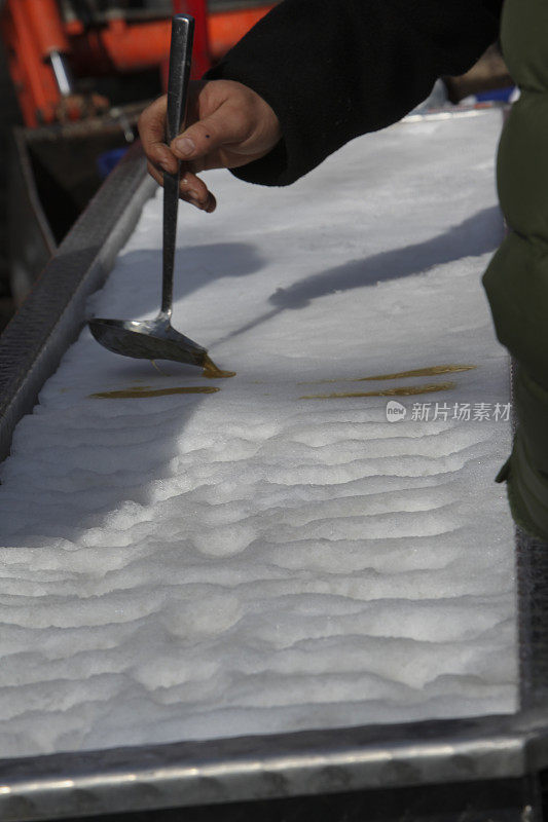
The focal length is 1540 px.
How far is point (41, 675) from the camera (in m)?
1.03
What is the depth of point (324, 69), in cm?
133.2
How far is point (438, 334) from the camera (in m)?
1.43
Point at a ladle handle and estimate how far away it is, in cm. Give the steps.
Pixel: (172, 132)
Opposite edges: (166, 316), (182, 14)
Apparent size = sqrt((182 - 166)^2 + (316 - 14)^2) = 302 px
Actual size: about 26.0 cm
Depth = focal length * actual size / apparent size = 1540 * 26.0 / 302 = 132.6 cm
